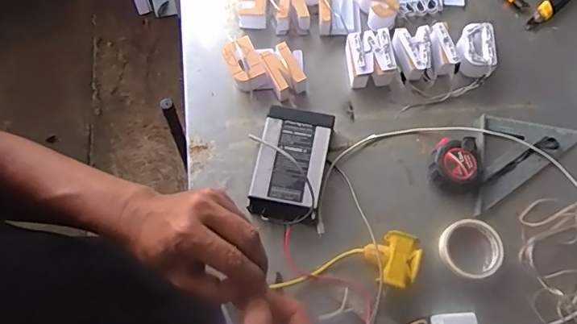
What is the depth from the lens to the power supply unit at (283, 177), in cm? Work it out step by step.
Edges: (301, 109), (279, 221)
Physical size parallel to the image plane ~ 18.5 cm
Size in the image = sqrt((301 - 279)**2 + (221 - 109)**2) = 114 px
Focal length ~ 470 px
Distance from the camera = focal length * physical size / size in the image = 470 * 18.5 / 114 = 76.3 cm
